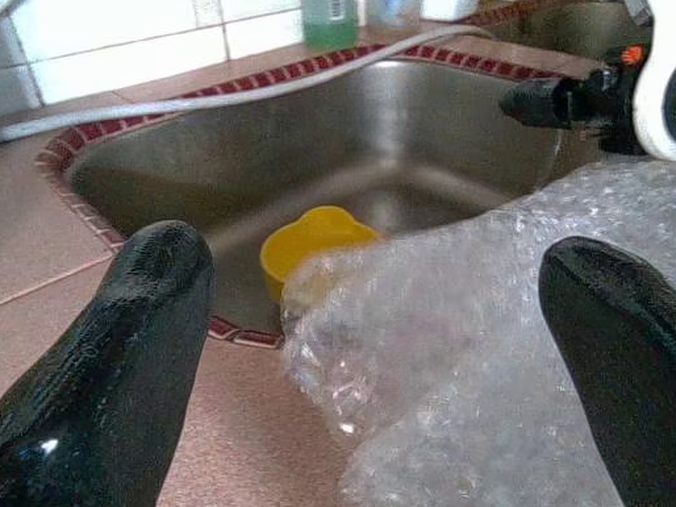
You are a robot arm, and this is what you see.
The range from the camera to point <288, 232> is 48 cm.
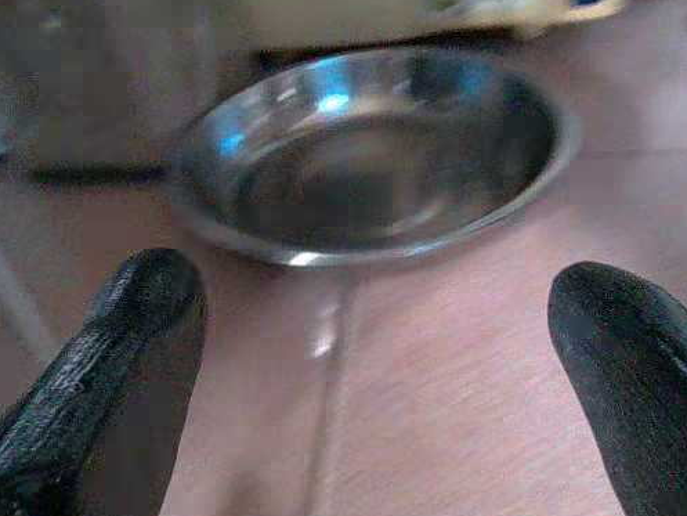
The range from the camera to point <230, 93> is 28 cm.
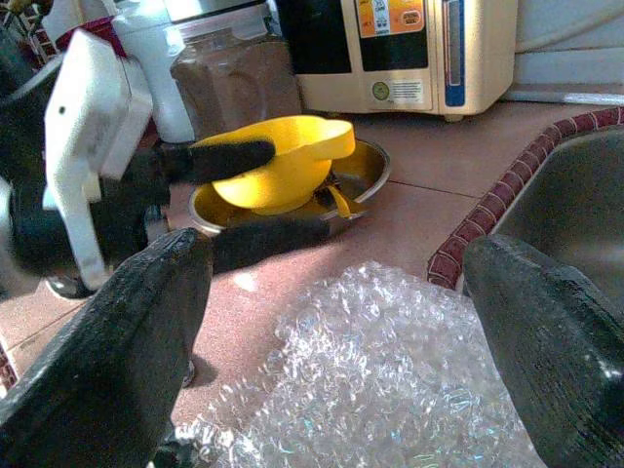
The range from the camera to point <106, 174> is 16 cm.
